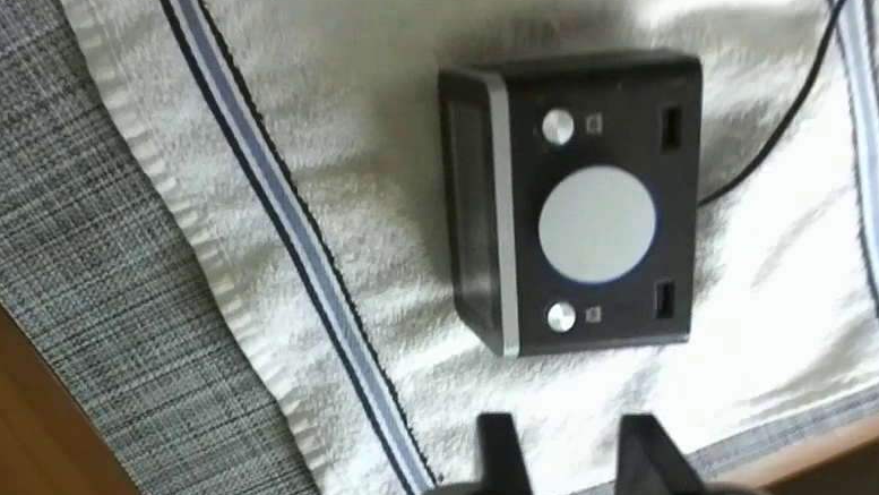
1. Any idea how wide the large round pale button at (597, 225) is? Tell me briefly.
I'd estimate 4 cm.
2. What depth does the camera see the large round pale button at (597, 225) at? Tell me briefly.
Its depth is about 28 cm.
